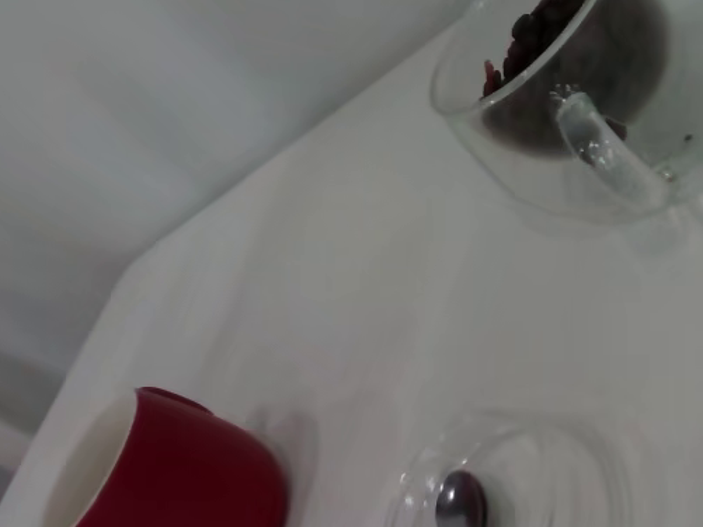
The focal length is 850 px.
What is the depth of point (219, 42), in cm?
67.8
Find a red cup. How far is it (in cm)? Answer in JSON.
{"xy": [162, 478], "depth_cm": 33.8}
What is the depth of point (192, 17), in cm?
66.1
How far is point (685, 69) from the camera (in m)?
0.32
